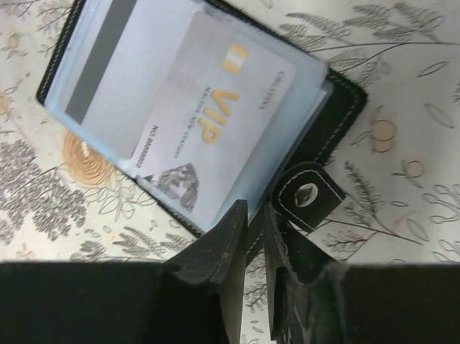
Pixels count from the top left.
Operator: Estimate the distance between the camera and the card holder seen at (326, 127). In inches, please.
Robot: 5.5 inches
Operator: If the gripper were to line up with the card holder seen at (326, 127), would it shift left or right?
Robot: right
